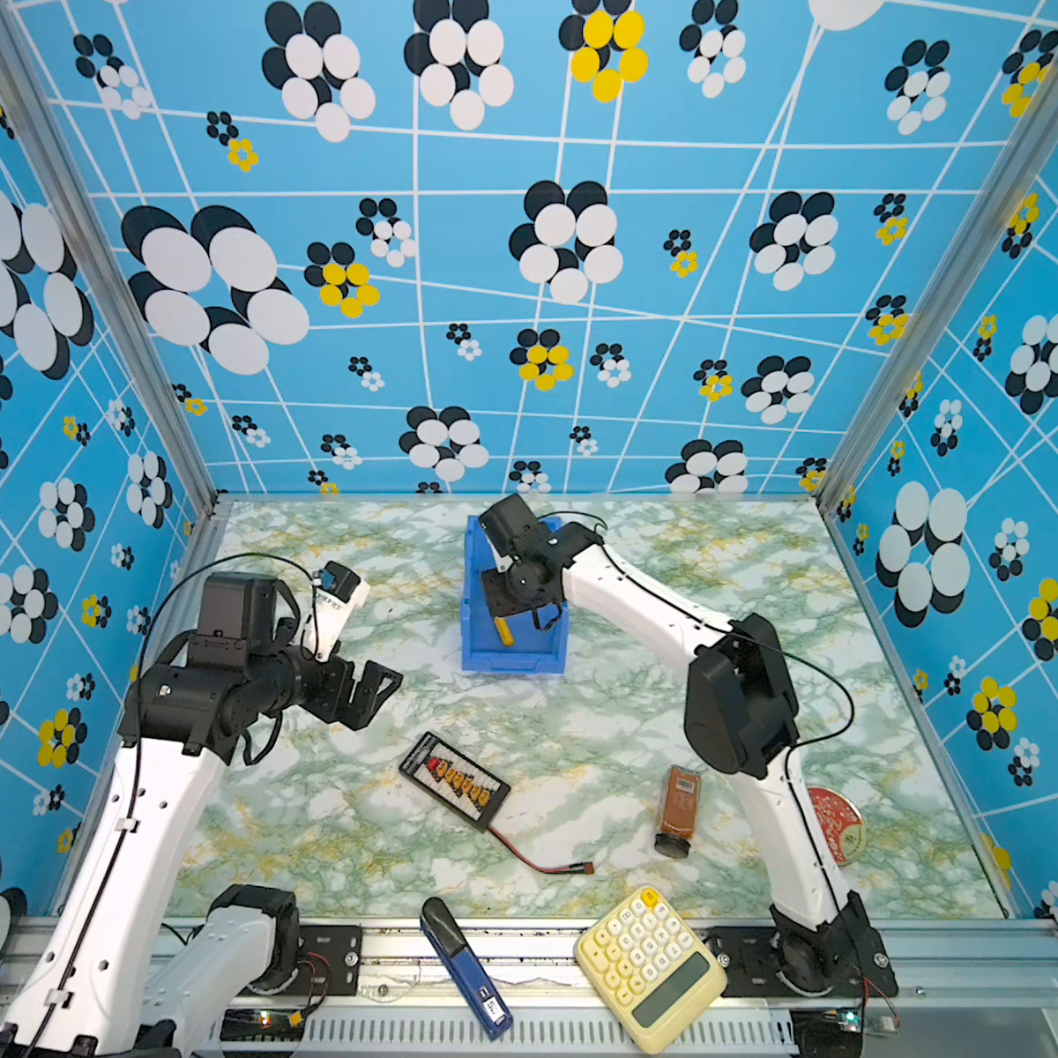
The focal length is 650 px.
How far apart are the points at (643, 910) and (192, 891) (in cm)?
55.1
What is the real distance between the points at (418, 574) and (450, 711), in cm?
26.2
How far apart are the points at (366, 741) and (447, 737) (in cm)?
11.6
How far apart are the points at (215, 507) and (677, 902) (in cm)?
101.9
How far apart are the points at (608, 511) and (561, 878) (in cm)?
63.4
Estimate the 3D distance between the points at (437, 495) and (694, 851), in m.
0.747
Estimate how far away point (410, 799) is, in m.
0.873
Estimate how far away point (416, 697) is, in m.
0.969
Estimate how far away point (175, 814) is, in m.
0.440
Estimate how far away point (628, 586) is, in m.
0.652
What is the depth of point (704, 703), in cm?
57.5
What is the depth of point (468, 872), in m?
0.817
